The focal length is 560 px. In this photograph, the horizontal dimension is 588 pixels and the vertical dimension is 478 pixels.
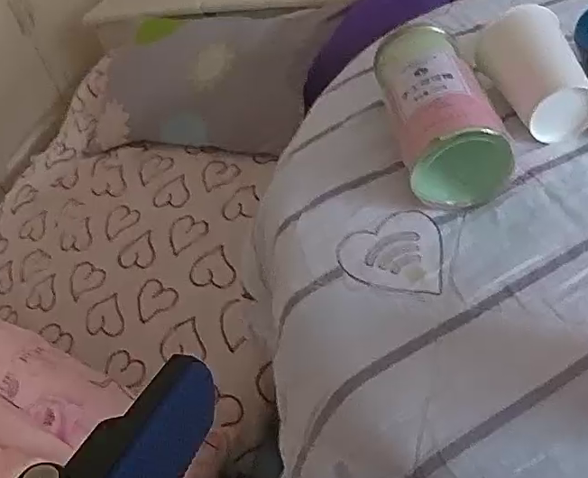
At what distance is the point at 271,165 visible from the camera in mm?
1066

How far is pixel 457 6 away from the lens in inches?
19.43

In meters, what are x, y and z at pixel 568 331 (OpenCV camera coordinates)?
(0.137, 0.049, 0.255)

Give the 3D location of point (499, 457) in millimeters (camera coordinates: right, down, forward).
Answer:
(89, 103, 230)

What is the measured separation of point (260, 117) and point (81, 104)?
64.1cm

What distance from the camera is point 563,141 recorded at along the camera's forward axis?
0.34m

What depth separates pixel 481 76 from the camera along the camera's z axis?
40.8 cm

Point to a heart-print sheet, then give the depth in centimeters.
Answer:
[120,257], 102.9 centimeters

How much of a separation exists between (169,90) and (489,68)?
912 millimetres

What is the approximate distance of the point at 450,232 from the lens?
318mm

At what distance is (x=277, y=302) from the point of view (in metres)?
0.35

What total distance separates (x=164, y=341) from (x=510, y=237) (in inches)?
27.01

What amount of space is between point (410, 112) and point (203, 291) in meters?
0.66

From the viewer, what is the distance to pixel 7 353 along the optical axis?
701 mm

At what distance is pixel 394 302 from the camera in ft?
0.98

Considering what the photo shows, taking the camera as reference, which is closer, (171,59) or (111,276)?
(111,276)

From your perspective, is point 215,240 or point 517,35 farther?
point 215,240

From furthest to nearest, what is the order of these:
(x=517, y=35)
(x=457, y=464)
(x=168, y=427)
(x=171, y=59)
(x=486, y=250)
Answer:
(x=171, y=59) > (x=517, y=35) > (x=486, y=250) > (x=457, y=464) > (x=168, y=427)
